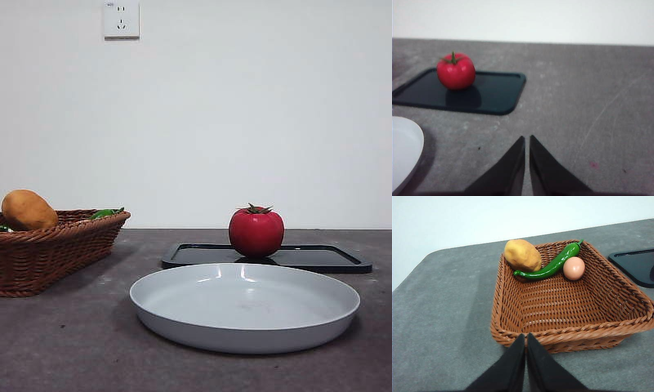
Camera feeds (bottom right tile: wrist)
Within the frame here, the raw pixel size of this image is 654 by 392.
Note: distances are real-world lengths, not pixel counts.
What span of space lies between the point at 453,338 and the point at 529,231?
51.3cm

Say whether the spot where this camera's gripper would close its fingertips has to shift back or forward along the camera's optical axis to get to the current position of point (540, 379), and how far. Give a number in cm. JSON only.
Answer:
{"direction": "back", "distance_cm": 4.9}

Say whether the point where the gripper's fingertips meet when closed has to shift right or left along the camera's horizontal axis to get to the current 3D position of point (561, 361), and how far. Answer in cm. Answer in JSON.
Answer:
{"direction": "right", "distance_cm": 4.4}

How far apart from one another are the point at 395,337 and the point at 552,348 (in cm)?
26.6

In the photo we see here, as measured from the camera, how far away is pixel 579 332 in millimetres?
198

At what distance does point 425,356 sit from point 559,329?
0.663 ft

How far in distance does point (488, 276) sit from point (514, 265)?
11.4 cm

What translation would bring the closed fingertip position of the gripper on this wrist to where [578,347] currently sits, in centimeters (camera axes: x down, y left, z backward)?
(3.9, -6.6, -11.7)

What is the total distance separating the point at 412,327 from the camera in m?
0.33

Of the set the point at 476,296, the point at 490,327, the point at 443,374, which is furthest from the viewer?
the point at 476,296

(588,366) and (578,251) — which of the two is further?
(578,251)

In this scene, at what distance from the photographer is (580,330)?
19.9cm

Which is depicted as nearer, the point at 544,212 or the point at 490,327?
the point at 490,327

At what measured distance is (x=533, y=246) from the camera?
382 mm

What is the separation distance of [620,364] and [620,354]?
0.047 ft

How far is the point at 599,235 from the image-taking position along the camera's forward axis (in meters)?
0.63

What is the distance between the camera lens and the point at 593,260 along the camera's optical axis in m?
0.35

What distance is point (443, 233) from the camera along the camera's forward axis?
658mm

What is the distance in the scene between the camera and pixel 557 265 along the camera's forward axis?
0.39 meters

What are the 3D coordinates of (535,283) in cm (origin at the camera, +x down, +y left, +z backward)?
(-2.4, -2.1, -39.2)

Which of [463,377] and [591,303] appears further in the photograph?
[591,303]

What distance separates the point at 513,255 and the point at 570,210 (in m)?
0.42

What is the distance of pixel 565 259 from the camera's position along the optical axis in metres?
0.39

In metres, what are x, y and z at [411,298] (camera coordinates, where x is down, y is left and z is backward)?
(0.010, 0.255, -0.414)

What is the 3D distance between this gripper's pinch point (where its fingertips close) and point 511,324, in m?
0.14

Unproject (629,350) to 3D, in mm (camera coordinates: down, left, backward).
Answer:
(74, -134, -244)

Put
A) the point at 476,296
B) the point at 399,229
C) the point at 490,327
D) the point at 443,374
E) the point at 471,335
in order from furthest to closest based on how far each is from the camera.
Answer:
1. the point at 399,229
2. the point at 476,296
3. the point at 471,335
4. the point at 443,374
5. the point at 490,327
